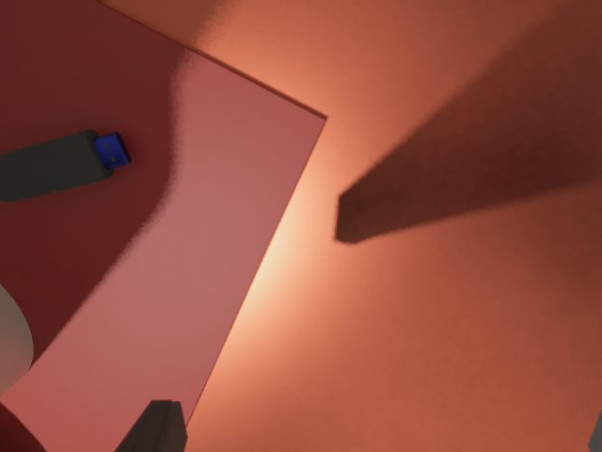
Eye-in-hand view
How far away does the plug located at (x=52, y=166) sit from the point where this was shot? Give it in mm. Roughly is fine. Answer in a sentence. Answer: It's about 141 mm away.
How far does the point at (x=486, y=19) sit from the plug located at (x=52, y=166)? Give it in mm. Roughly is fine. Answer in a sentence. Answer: It comes to 108 mm.
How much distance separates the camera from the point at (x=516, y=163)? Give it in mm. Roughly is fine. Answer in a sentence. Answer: It's 116 mm away.
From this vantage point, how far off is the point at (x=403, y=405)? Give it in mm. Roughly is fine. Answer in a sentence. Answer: I'd say 152 mm.
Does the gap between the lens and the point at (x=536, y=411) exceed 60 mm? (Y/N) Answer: Y
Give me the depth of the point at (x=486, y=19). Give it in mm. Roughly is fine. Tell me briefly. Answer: Approximately 105 mm.
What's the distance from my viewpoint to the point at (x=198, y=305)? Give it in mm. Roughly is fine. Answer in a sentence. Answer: I'd estimate 155 mm.
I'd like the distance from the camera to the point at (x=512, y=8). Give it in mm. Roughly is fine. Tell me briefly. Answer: 104 mm.
